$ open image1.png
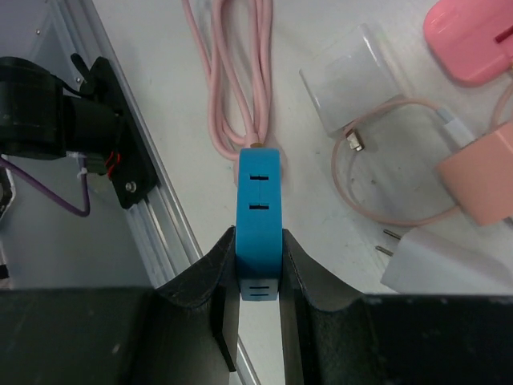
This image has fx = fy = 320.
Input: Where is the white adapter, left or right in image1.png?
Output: right
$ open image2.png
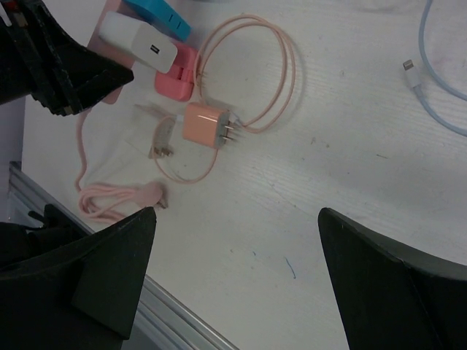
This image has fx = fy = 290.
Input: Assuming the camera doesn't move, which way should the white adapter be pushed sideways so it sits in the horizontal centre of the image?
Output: right
